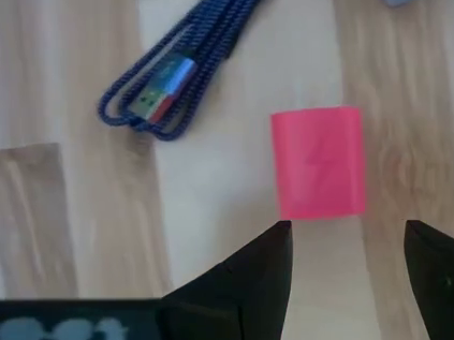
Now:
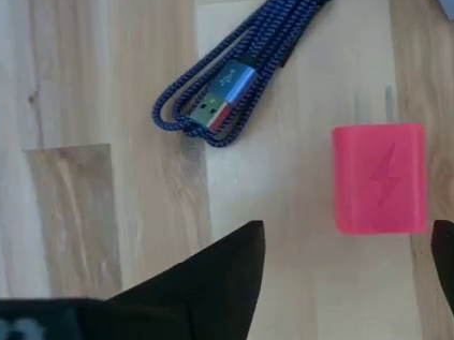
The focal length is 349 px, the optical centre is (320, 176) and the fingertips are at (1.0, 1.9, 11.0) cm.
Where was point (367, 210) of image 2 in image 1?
[304, 193]
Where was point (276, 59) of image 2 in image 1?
[219, 51]
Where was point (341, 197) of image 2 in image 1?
[280, 183]
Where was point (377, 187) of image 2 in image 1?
[313, 170]
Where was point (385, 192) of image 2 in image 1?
[322, 175]
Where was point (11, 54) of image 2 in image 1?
out of view
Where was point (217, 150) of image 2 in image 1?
[166, 144]
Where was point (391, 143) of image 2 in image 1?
[325, 127]
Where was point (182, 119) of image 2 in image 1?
[128, 114]
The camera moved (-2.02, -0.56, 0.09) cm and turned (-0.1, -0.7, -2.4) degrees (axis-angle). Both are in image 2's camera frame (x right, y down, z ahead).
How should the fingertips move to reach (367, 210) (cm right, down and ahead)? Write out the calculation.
Same point in image 1: (304, 193)
Lens distortion: small
Without the rotation = (304, 193) rotated by (0.1, 0.7, 2.4) degrees = (308, 192)
Shift in x = 308 - 367 = -59 px
Pixels from centre = 308 - 320 = -12 px
Depth = (focal length · move right - pixels from centre · move ahead) / shift = (349 · (-2.02) - (-12) · 0.09) / (-59) = (-704.98 - (-1.08)) / (-59) = -703.9 / (-59) = 11.9 cm
Right of the camera = (x - centre x) · depth / focal length = (367 - 320) · 11.9 / 349 = 1.6 cm
Down from the camera = (y - centre y) · depth / focal length = (210 - 176) · 11.9 / 349 = 1.2 cm
Offset = (right, down, depth) - fingertips = (1.6, 1.2, 11.9) - (1.0, 1.9, 11.0) = (0.6, -0.7, 0.9) cm
Would closing now pinch that exact spot? maybe
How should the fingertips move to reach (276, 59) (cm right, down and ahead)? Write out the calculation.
Same point in image 1: (219, 51)
Lens distortion: small
Without the rotation = (219, 51) rotated by (0.1, 0.7, 2.4) degrees = (229, 47)
Shift in x = 229 - 276 = -47 px
Pixels from centre = 229 - 320 = -91 px
Depth = (focal length · move right - pixels from centre · move ahead) / shift = (349 · (-2.02) - (-91) · 0.09) / (-47) = (-704.98 - (-8.19)) / (-47) = -696.79 / (-47) = 14.8 cm
Right of the camera = (x - centre x) · depth / focal length = (276 - 320) · 14.8 / 349 = -1.9 cm
Down from the camera = (y - centre y) · depth / focal length = (59 - 176) · 14.8 / 349 = -5.0 cm
Offset = (right, down, depth) - fingertips = (-1.9, -5.0, 14.8) - (1.0, 1.9, 11.0) = (-2.9, -6.9, 3.8) cm
Would closing now pinch that exact spot? no
